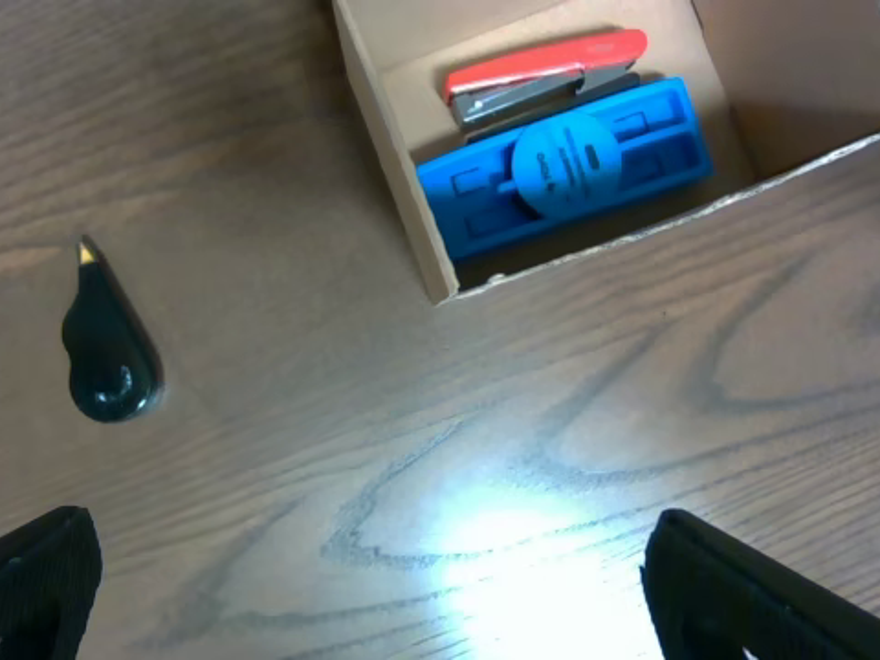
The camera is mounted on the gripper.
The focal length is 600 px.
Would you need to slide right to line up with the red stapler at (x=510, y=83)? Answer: Yes.
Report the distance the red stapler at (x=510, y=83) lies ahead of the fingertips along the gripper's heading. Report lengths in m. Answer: 0.257 m or so.
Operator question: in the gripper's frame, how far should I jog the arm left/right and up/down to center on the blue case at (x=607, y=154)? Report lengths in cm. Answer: In the end effector's frame, pointing the fingers straight at the blue case at (x=607, y=154) calls for a shift of 11.9 cm right and 2.2 cm up.
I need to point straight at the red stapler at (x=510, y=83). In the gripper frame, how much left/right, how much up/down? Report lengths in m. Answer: The gripper should go 0.074 m right and 0.053 m up.
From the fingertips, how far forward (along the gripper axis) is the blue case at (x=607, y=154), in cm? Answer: Looks like 22.9 cm.
